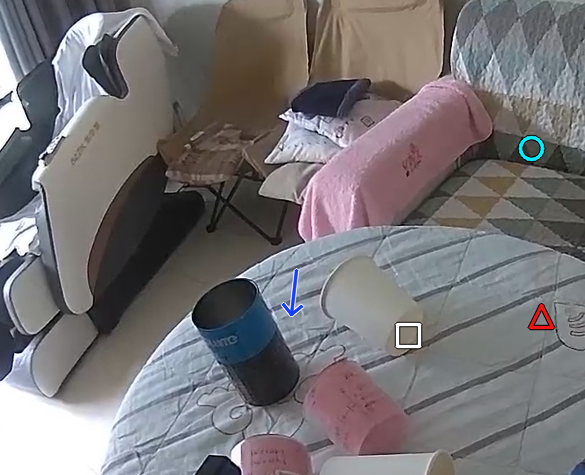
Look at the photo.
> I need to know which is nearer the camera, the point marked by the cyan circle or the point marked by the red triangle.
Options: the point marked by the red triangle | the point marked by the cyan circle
the point marked by the red triangle
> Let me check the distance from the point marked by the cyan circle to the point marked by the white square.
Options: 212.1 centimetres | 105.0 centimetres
105.0 centimetres
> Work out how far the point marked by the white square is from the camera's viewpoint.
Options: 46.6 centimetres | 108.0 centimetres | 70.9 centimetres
46.6 centimetres
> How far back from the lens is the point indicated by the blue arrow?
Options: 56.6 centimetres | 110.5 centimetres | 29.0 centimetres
56.6 centimetres
